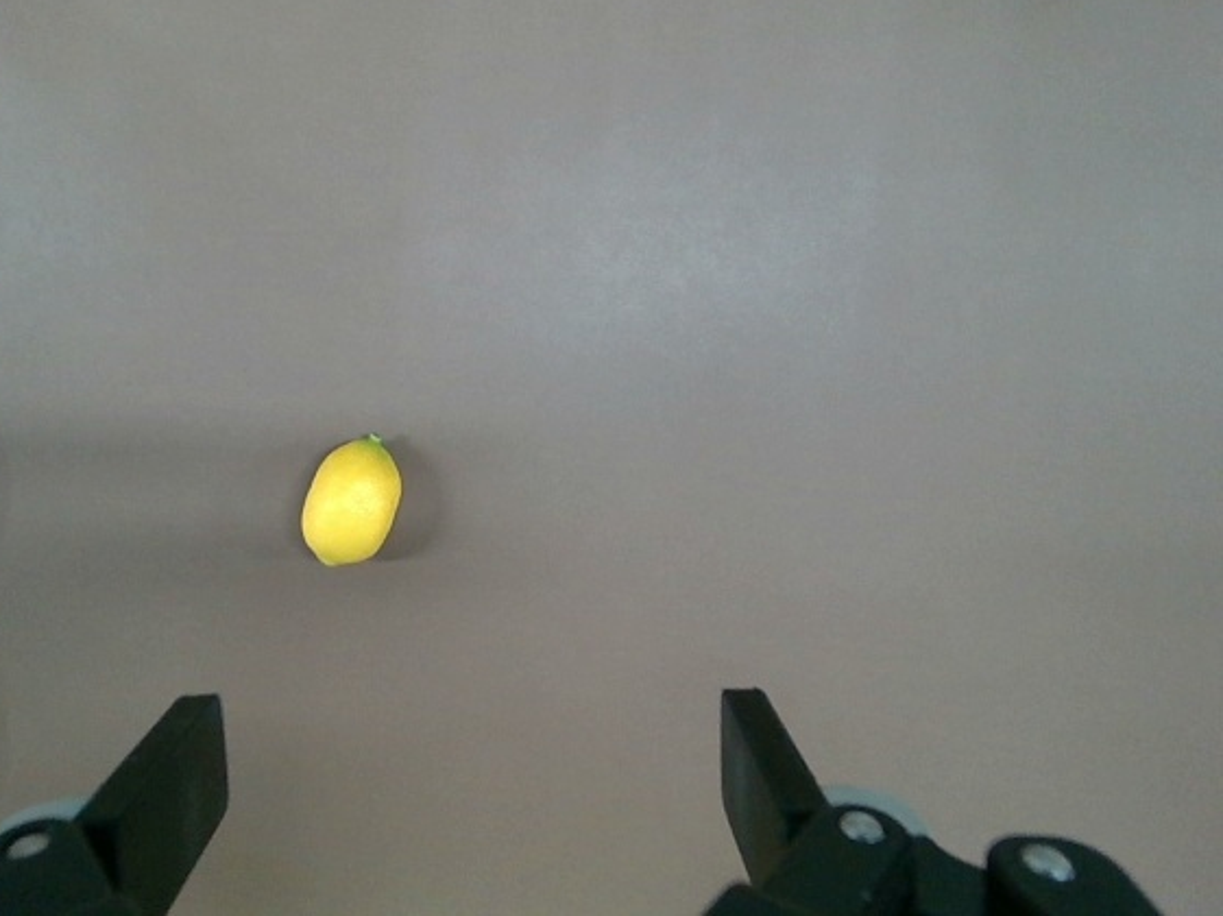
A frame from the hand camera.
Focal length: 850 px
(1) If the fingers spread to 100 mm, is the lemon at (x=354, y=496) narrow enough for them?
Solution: yep
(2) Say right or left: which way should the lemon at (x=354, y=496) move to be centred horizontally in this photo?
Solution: right
